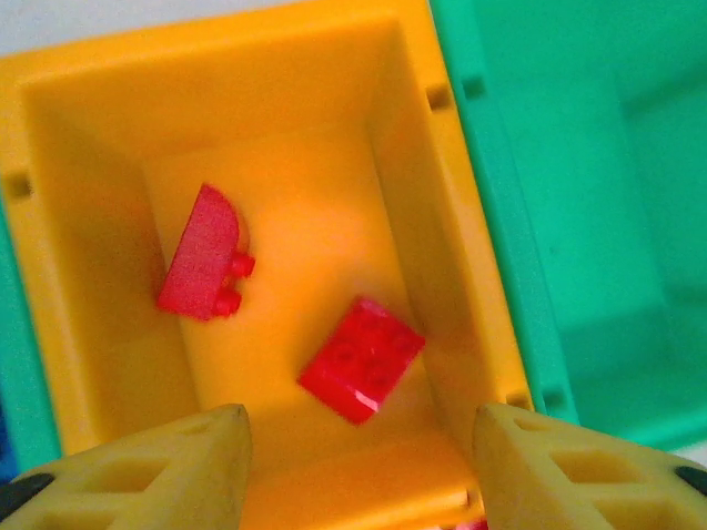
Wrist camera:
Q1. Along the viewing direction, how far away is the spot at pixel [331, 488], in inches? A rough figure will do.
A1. 7 inches

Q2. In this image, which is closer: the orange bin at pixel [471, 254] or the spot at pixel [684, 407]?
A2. the orange bin at pixel [471, 254]

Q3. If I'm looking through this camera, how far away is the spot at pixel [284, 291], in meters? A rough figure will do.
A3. 0.19 meters

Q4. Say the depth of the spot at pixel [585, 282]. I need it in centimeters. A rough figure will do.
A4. 20 centimeters

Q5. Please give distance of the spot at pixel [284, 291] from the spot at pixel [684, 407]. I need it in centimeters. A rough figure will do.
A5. 16 centimeters

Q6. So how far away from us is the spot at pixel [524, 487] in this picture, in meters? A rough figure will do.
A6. 0.07 meters

